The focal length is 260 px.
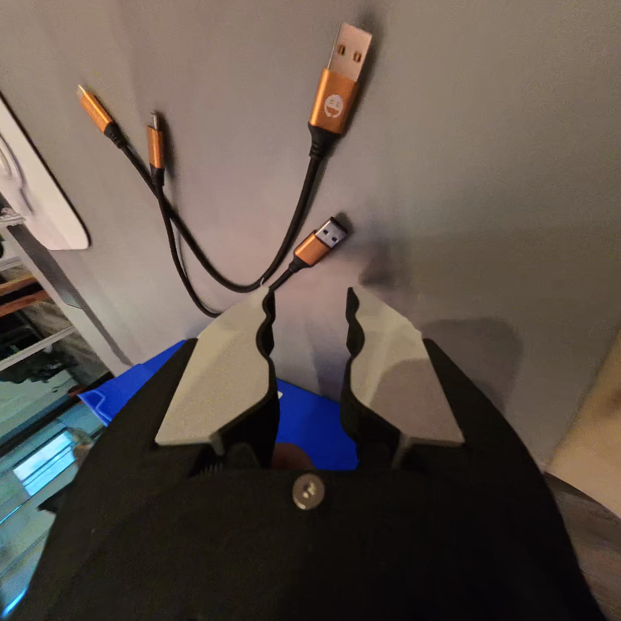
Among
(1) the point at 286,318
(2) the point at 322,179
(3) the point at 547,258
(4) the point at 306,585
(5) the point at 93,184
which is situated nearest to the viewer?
(4) the point at 306,585

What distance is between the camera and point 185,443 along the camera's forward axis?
61 mm

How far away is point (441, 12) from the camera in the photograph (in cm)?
8.0

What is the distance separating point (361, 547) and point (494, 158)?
0.12 metres

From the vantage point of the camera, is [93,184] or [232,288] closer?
[232,288]

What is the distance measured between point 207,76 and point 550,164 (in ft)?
0.49

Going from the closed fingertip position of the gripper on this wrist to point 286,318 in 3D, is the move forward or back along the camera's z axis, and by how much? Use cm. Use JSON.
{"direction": "forward", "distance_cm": 5.2}

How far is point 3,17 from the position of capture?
0.561 feet

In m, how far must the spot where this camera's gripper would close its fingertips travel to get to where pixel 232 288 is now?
0.08

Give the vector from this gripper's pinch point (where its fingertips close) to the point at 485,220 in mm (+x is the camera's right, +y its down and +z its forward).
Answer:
(69, -25, -40)

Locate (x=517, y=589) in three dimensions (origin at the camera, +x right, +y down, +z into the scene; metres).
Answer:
(0.031, 0.041, 0.038)

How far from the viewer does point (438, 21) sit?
82 millimetres

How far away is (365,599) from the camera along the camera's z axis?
0.04 m

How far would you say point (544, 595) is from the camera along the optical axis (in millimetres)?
38

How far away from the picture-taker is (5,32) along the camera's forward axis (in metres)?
0.18

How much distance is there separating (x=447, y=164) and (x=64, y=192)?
0.34 m

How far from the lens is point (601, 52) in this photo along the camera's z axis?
70mm

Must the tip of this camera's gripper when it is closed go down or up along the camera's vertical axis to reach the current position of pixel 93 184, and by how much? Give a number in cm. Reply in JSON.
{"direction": "up", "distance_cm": 9.9}

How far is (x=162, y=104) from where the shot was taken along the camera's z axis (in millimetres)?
148

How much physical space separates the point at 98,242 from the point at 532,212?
0.36 meters

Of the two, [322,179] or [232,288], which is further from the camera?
[232,288]

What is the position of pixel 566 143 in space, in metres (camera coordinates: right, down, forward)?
(0.080, -0.053, 0.082)

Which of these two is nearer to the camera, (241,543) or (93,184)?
(241,543)

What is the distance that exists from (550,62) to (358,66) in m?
0.06

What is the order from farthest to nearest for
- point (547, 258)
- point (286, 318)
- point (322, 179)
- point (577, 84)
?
point (286, 318), point (322, 179), point (547, 258), point (577, 84)

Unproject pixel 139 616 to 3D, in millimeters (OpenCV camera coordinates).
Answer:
(-24, 43, 36)

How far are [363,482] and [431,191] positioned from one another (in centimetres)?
10.7
